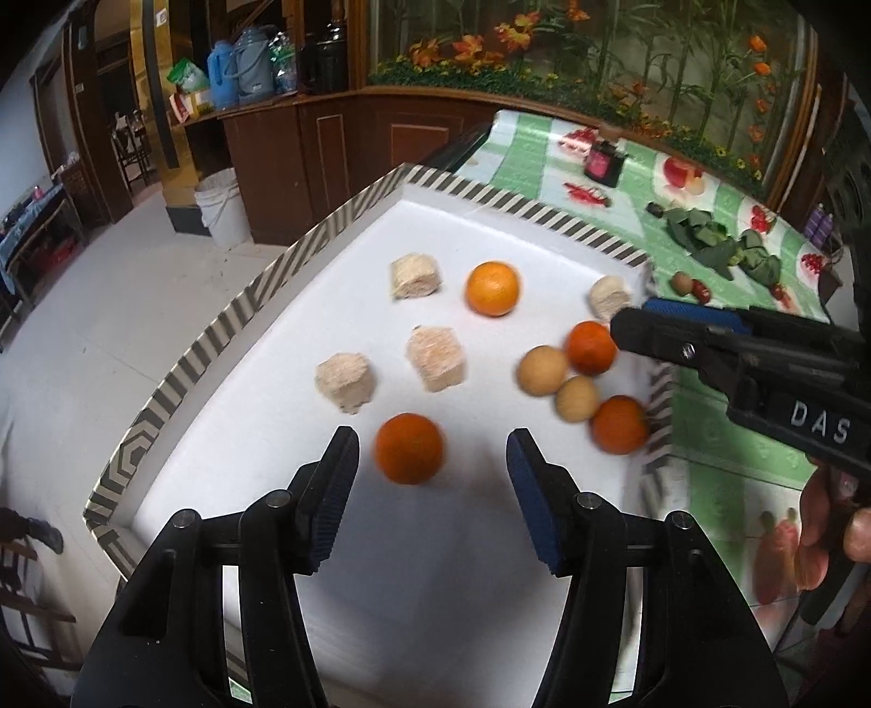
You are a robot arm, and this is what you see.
If the two objects were actually the same size, which would look bigger in the image, the brighter orange near (493, 287) or the dark jar near (604, 164)?
the brighter orange

Towing the brighter orange near (493, 287) and the dark jar near (604, 164) away from the lens together, is the dark jar near (604, 164) the trailing one?
no

In image coordinates where y increases downward, which object has the bigger y value: the brighter orange near (493, 287) or the dark jar near (604, 164)?
the brighter orange

